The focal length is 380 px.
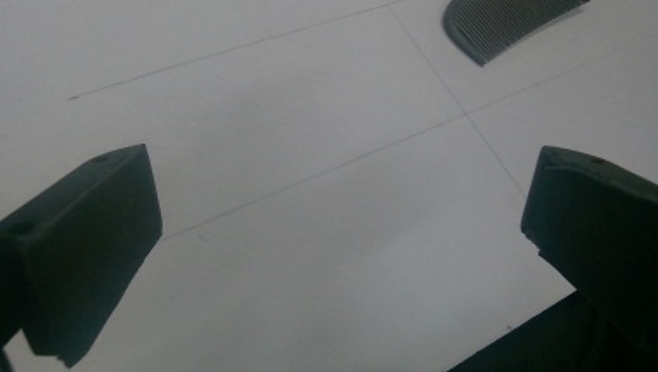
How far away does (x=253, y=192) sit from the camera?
0.184 meters

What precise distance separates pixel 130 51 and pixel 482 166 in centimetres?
20.6

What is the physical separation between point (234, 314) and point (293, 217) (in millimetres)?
52

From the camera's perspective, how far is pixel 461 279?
0.181 meters

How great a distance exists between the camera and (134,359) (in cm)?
14.7

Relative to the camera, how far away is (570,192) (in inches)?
2.96

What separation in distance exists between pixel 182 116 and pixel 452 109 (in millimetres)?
152

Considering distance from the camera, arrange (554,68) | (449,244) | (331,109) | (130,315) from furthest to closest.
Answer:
(554,68), (331,109), (449,244), (130,315)

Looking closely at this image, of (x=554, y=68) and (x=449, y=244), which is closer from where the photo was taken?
(x=449, y=244)

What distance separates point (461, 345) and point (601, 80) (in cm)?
19.8

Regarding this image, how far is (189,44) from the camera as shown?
21.6 cm

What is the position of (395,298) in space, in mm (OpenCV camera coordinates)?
(30, 52, 173)

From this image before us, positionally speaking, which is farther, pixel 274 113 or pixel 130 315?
pixel 274 113

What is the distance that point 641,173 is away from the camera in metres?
0.221

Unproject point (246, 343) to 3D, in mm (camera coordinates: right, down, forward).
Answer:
(-35, 66, 155)

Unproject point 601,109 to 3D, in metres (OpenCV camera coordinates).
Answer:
(0.168, -0.047, 0.237)

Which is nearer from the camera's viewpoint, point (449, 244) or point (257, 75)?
point (449, 244)

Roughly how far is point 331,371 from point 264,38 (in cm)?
18.4

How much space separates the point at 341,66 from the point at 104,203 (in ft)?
0.589

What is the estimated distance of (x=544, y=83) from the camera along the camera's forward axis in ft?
0.786

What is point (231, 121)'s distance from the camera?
0.199m

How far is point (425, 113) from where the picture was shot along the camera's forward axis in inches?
8.60

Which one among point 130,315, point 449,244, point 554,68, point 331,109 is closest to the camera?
point 130,315
